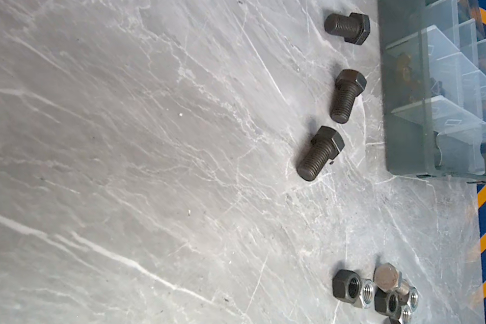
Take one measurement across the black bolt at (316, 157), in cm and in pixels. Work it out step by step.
True size ≈ 4.3 cm
Opposite edges: (302, 177), (336, 131)
Size in the image = √((336 − 302)² + (177 − 131)²) = 57 px
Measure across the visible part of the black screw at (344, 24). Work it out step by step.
True size ≈ 4.3 cm
Opposite edges: (325, 20), (370, 31)
Size in the image = √((370 − 325)² + (31 − 20)²) = 46 px
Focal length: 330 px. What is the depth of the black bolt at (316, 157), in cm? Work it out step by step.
Distance from the camera = focal length × true size / size in the image = 330 × 4.3 / 57 = 24.9 cm
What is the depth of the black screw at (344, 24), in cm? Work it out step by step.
Distance from the camera = focal length × true size / size in the image = 330 × 4.3 / 46 = 30.8 cm
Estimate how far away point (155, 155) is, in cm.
17.8
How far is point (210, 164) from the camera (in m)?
0.20
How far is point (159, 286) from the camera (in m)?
0.18
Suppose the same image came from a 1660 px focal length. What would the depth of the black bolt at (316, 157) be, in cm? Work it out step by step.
Distance from the camera = focal length × true size / size in the image = 1660 × 4.3 / 57 = 125.2 cm
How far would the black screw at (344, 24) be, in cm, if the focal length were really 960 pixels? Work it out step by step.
Distance from the camera = focal length × true size / size in the image = 960 × 4.3 / 46 = 89.7 cm
